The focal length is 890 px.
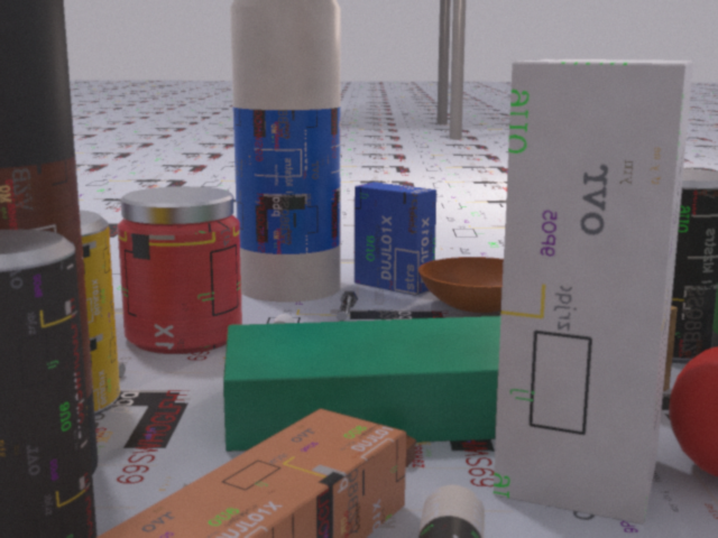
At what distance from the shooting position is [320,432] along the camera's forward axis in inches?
15.64

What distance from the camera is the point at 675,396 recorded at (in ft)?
1.416

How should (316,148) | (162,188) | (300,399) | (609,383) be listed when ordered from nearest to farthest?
(609,383) < (300,399) < (162,188) < (316,148)

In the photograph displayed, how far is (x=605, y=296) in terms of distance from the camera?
1.234ft

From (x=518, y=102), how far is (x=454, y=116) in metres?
1.598

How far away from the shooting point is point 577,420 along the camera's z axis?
393 mm

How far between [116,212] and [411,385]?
0.737m

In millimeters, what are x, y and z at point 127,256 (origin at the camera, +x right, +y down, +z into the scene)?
(-155, -9, 596)

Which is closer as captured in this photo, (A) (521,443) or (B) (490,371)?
(A) (521,443)

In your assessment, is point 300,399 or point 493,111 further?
point 493,111

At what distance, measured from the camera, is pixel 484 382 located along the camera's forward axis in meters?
0.468

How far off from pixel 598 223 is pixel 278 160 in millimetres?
374

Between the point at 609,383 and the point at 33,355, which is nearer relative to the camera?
the point at 33,355

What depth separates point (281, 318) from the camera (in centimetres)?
63.1

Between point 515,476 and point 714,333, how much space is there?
0.632ft

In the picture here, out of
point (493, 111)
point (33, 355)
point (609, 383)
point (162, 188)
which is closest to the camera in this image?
point (33, 355)

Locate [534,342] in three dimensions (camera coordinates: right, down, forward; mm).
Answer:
(77, 32, 393)

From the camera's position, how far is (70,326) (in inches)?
13.03

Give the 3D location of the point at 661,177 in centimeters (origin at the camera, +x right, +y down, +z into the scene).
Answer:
(12.1, -3.7, 35.7)

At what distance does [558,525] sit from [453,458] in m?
0.075

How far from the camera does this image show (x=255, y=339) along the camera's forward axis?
51.5cm

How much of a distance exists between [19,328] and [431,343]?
25.3cm

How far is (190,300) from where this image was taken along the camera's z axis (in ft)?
1.944
